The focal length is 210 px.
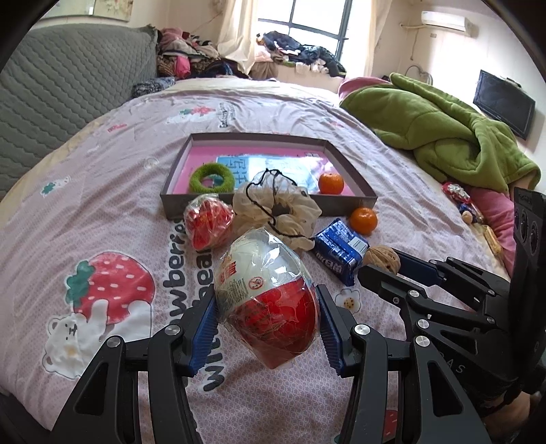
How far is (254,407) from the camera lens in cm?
11.6

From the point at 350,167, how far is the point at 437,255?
0.215m

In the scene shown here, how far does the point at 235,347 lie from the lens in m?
0.152

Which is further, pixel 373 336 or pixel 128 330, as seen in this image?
pixel 128 330

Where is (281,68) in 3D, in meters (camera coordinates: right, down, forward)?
(0.151, -2.150, 2.118)

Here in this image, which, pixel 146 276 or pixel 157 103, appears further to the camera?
pixel 157 103

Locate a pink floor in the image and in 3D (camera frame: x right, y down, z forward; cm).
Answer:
(312, 155), at (8.9, -16.6, 41.5)

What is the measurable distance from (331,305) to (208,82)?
1.540 metres

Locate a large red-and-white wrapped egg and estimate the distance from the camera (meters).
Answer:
(266, 294), 0.085 meters

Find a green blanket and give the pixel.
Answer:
[443, 133]

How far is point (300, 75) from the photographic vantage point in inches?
86.78

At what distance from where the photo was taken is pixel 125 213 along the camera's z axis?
23.8cm

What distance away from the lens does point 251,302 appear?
3.35 inches

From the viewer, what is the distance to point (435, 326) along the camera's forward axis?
0.077 meters

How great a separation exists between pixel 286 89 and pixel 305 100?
1.381 feet

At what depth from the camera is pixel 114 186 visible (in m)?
0.268

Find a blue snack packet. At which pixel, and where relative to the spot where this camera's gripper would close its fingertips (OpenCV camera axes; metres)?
(338, 251), offset (0.069, -0.017, 0.075)

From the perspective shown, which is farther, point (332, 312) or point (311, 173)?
point (311, 173)

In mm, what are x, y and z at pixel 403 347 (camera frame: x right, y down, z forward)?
(55, 47, 65)

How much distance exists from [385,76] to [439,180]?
293.1 centimetres

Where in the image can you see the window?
(316,16)

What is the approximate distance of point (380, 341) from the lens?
0.066 meters

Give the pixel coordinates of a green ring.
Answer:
(211, 178)
